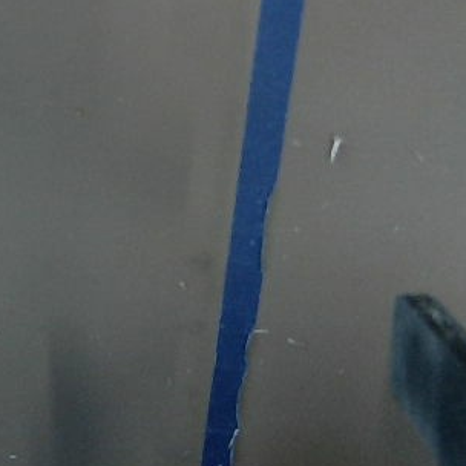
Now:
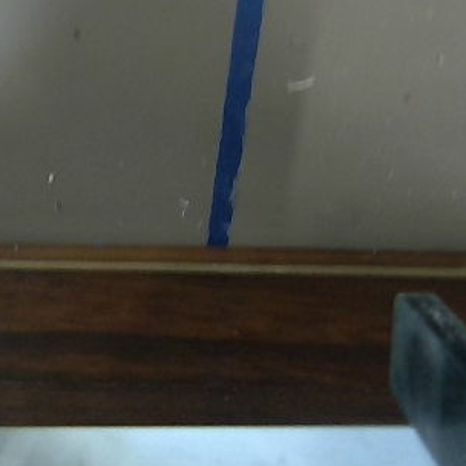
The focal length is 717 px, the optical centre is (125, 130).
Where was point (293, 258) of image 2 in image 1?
out of view
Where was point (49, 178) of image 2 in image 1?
out of view
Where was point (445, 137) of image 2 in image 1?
out of view
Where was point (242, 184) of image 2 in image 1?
out of view
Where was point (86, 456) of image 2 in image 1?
out of view
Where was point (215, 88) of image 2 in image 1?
out of view
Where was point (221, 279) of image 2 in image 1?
out of view
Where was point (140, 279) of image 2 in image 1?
out of view
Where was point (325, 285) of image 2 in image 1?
out of view
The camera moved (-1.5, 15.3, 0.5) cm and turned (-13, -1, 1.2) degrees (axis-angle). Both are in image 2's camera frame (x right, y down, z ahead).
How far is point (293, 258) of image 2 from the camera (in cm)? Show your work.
Same point in image 1: out of view, so can't triangulate
Depth by eye ≈ 30.6 cm
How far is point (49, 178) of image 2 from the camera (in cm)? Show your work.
Same point in image 1: out of view, so can't triangulate
Depth by eye ≈ 29.5 cm
